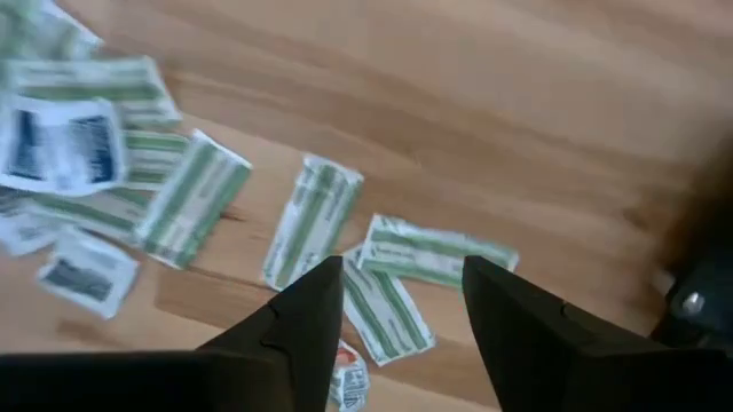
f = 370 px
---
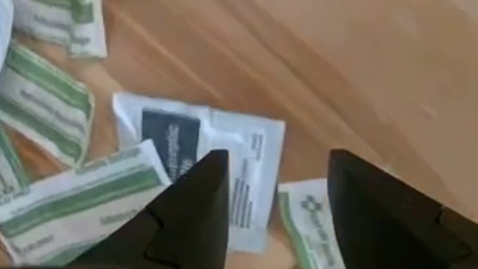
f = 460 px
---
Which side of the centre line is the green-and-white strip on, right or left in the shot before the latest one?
left

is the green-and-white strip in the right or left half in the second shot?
left

